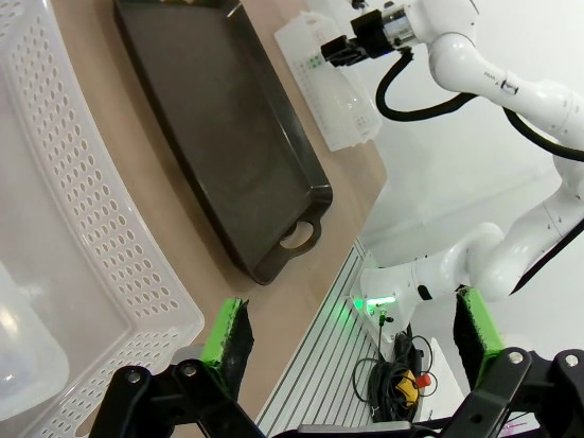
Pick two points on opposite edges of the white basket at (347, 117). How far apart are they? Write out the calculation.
Actual span ~ 27.6 cm
Edge pixels: (298, 16), (359, 142)
Span in the image = sqrt((359 - 298)**2 + (142 - 16)**2) = 140 px
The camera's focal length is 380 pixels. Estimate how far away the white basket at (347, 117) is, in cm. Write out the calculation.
Depth = focal length * actual span / span in the image = 380 * 27.6 / 140 = 74.9 cm
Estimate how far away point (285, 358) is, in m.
0.45
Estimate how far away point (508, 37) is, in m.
1.38
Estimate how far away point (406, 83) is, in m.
1.56
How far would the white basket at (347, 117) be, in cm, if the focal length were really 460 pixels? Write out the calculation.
Depth = focal length * actual span / span in the image = 460 * 27.6 / 140 = 90.7 cm
